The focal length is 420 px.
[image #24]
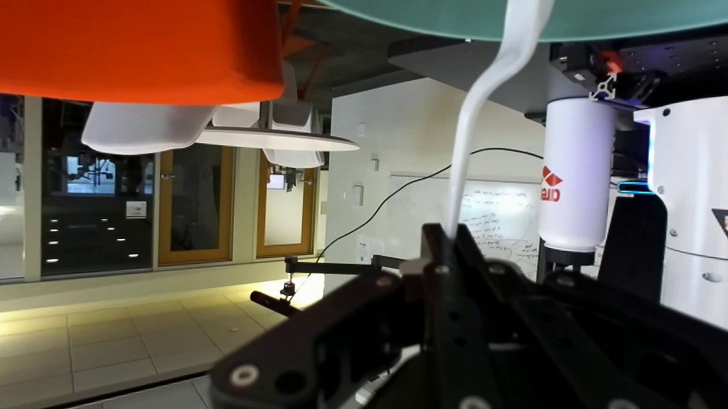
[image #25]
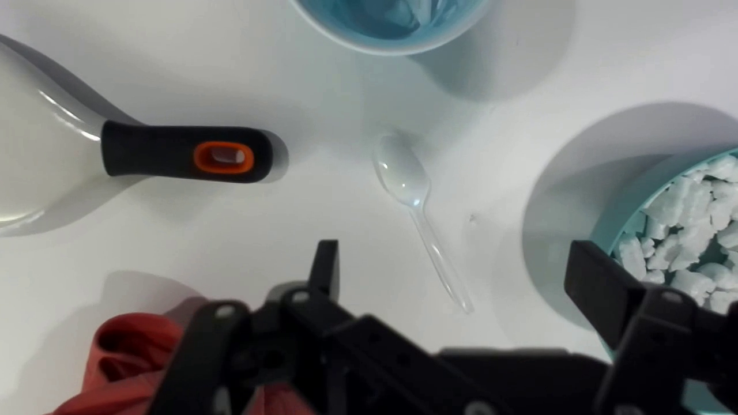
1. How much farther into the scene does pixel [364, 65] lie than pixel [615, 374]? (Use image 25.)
0.19 m
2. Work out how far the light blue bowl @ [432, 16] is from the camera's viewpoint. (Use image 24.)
0.14 m
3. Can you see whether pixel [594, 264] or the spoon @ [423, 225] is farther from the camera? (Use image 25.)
the spoon @ [423, 225]
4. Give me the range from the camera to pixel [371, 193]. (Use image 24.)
3.49 m
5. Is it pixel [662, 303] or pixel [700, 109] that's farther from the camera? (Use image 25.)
pixel [700, 109]
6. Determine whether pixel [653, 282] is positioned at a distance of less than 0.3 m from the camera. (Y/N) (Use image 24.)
N
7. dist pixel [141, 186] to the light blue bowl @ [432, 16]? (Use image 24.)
4.91 m
